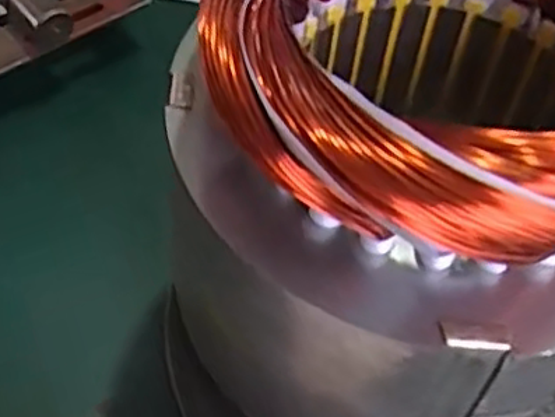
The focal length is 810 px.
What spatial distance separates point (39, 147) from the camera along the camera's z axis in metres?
0.401

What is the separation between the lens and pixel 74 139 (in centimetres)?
40.5

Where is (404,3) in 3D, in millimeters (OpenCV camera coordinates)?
(40, -66, 264)

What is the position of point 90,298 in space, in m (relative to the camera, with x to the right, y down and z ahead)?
(-0.083, 0.040, 0.357)

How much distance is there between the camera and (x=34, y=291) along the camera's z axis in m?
0.355

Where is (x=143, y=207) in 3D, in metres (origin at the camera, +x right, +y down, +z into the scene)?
(-0.064, 0.000, 0.387)

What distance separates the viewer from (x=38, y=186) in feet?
1.273

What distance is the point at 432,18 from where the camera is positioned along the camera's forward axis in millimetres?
269

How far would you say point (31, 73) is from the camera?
0.423 metres

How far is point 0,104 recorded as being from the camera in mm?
415

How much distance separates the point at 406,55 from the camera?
0.922ft

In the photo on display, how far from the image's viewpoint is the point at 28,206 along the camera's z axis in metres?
0.381
